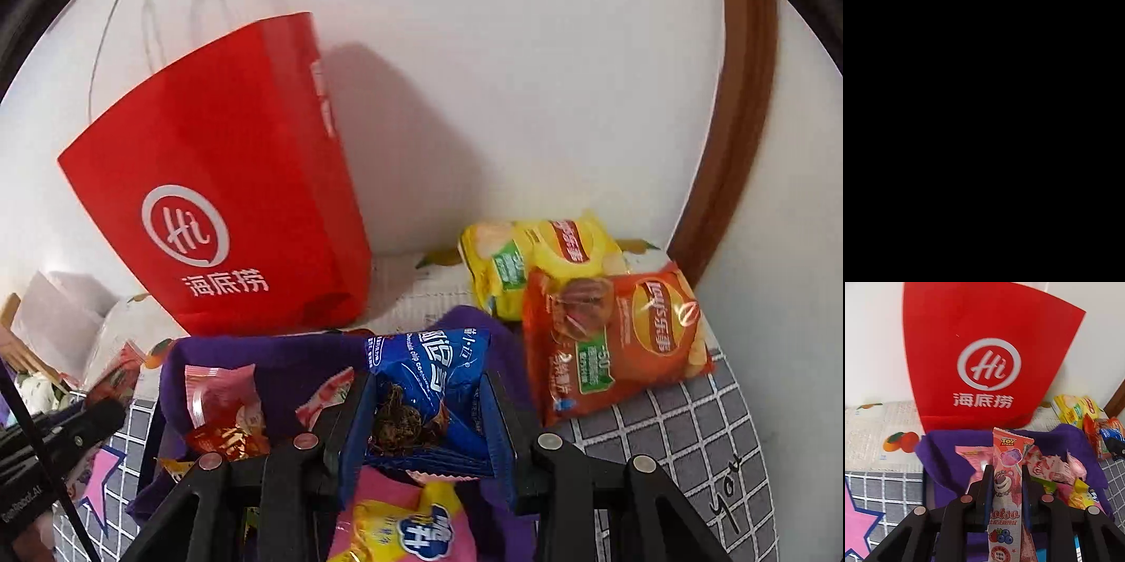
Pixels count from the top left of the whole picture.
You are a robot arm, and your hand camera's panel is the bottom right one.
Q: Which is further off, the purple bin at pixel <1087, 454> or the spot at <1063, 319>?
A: the purple bin at pixel <1087, 454>
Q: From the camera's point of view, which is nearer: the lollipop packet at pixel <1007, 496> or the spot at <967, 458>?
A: the lollipop packet at pixel <1007, 496>
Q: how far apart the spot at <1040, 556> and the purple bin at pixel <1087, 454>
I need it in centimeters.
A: 23.5 centimeters
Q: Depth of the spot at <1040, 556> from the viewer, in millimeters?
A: 127 millimeters
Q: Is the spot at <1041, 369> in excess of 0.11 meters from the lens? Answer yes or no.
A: yes
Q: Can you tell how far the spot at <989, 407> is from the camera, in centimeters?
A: 26.1 centimeters
